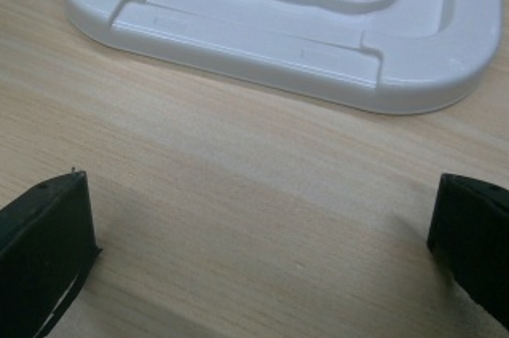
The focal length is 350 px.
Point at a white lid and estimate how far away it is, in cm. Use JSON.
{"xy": [307, 24], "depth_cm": 12.7}
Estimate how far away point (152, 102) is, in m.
0.119
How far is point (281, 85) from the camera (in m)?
0.119
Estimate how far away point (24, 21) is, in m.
0.138
